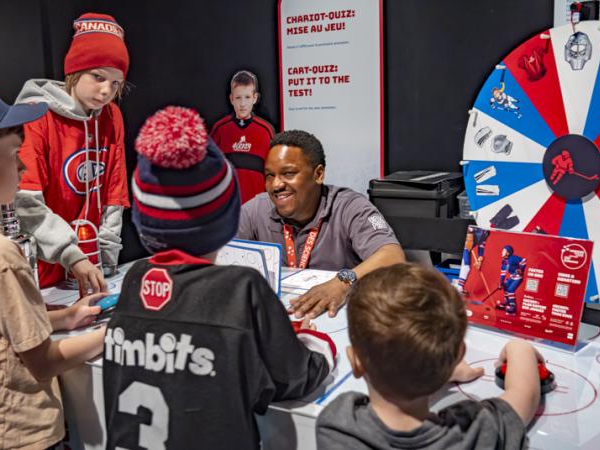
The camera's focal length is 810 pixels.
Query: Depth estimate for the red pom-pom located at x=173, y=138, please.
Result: 1.46 m
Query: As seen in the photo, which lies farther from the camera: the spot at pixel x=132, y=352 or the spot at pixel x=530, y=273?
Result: The spot at pixel x=530, y=273
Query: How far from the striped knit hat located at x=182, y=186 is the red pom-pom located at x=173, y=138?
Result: 0.09 m
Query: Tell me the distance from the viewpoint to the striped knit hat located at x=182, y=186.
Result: 1.48 m
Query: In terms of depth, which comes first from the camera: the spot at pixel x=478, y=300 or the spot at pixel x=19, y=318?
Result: The spot at pixel x=19, y=318
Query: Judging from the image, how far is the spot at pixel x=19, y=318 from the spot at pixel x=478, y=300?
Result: 1.07 m
